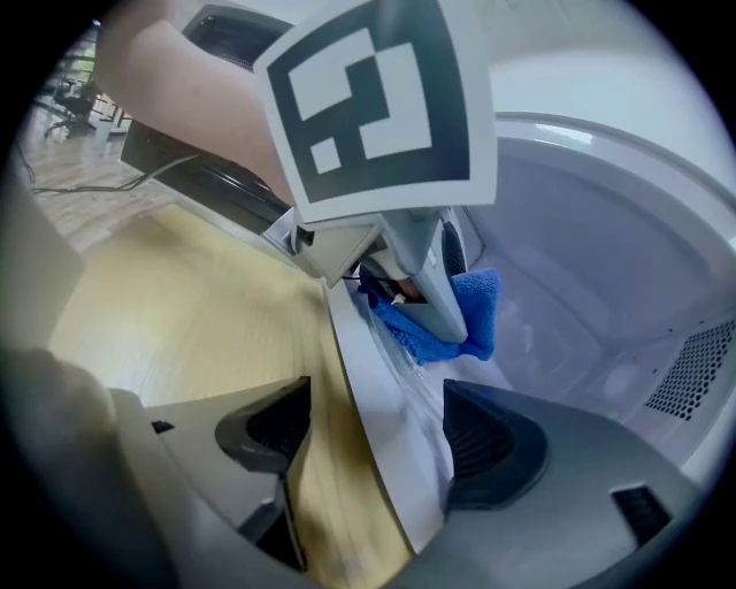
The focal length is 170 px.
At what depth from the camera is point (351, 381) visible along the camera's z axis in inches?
4.78

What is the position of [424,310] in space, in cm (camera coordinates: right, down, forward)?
(3.6, 1.1, 11.2)

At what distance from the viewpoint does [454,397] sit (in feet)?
0.174

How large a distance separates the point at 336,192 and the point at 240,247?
0.181 meters

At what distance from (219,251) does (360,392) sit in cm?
19.3

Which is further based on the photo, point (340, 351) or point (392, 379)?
point (340, 351)

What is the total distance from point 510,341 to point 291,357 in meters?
0.340

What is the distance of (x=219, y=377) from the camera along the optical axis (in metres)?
0.079

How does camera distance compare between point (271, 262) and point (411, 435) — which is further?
point (271, 262)

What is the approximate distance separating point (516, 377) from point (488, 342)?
20.3cm

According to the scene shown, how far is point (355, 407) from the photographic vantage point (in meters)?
0.123

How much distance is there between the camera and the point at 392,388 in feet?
0.323

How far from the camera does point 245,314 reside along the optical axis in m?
0.123

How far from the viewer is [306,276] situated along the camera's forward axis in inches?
8.65

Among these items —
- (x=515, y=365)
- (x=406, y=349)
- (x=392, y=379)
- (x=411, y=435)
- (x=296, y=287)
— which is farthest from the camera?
(x=515, y=365)

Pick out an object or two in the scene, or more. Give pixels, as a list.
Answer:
- glass plate (403, 361)

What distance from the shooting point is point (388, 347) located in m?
0.123

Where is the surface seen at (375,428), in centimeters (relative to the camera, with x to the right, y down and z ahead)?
(0.3, 8.3, 9.1)
